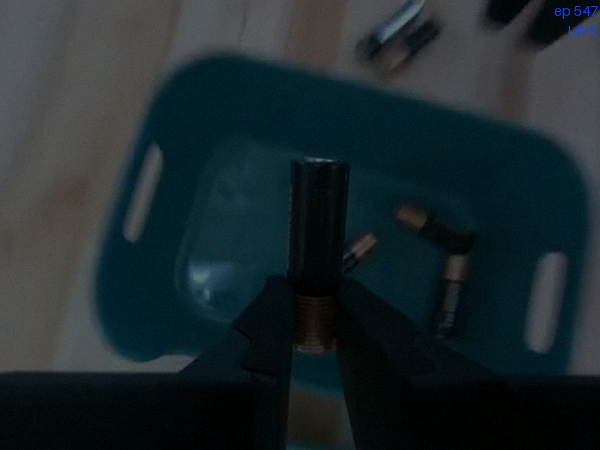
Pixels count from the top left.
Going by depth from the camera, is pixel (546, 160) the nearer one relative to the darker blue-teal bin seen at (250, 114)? Yes
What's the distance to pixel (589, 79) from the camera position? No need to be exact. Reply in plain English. From where the picture was taken, pixel (589, 79) is about 29 cm away.
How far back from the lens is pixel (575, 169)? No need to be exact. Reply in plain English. The image puts pixel (575, 169) at a depth of 19 cm.
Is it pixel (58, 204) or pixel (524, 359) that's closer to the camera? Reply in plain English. Comparing pixel (58, 204) and pixel (524, 359), the smaller distance from the camera belongs to pixel (524, 359).
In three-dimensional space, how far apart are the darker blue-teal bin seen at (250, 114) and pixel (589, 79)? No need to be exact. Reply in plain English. Measured in 3D, the distance from the darker blue-teal bin seen at (250, 114) to pixel (589, 79) is 24 cm.
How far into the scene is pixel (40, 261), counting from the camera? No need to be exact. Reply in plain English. The z-distance from the camera to pixel (40, 261) is 25 cm.
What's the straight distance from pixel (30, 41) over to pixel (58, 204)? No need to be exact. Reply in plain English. As the crow flies, pixel (30, 41) to pixel (58, 204) is 12 cm.
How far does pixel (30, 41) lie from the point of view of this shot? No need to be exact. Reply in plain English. The distance from the camera to pixel (30, 41) is 27 cm.
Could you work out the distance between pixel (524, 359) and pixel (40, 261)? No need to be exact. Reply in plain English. The real-world distance between pixel (524, 359) and pixel (40, 261) is approximately 28 cm.
